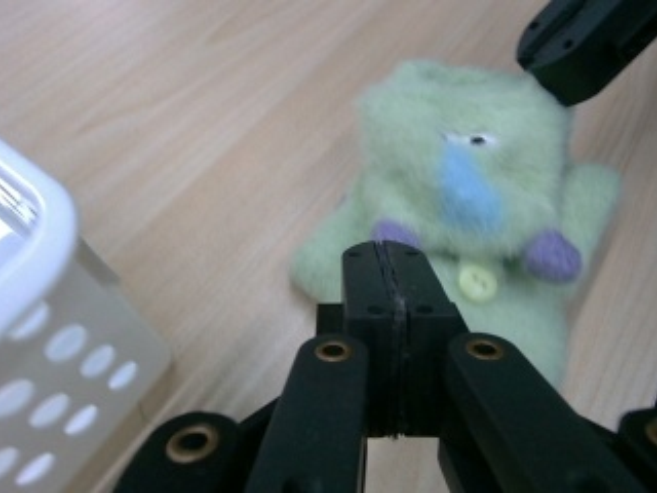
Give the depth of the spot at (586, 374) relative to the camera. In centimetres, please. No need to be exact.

14 centimetres

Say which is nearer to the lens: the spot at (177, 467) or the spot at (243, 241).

The spot at (177, 467)

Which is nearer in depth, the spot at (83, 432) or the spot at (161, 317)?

The spot at (83, 432)

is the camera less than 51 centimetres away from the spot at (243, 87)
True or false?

True

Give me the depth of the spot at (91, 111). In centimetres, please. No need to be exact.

22 centimetres

